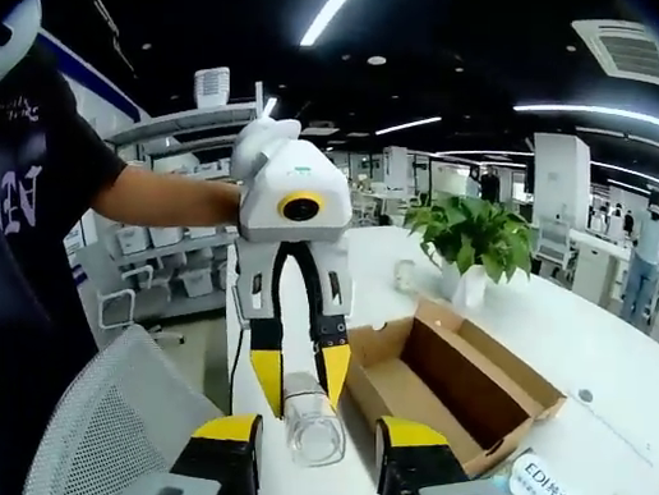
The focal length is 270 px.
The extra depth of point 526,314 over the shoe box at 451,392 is 26.6 centimetres.
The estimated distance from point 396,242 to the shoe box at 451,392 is 115.0 centimetres.
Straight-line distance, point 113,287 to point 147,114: 287.7 centimetres.
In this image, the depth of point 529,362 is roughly 41.6 centimetres.
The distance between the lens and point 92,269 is 127.4 centimetres.
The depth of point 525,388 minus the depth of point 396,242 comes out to -112.3 centimetres.
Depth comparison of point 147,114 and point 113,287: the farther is point 147,114.
